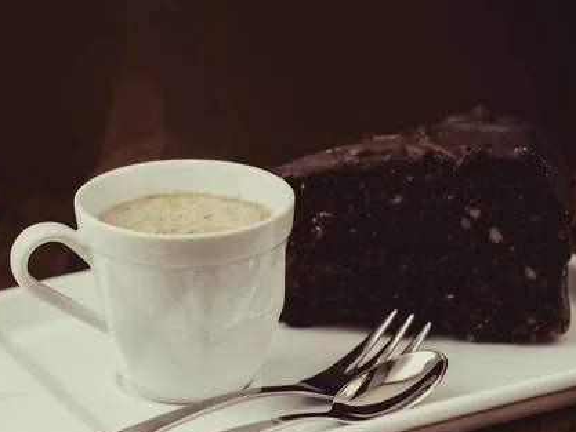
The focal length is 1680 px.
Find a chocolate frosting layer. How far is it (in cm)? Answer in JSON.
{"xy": [441, 148], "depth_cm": 54.5}
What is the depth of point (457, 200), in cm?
54.7
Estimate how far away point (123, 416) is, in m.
0.509
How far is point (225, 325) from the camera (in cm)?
50.1
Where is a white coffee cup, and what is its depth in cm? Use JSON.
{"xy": [176, 279], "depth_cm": 48.9}
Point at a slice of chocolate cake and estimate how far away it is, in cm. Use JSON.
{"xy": [434, 229], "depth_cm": 55.4}
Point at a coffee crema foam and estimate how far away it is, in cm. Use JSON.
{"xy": [184, 213], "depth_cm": 52.5}
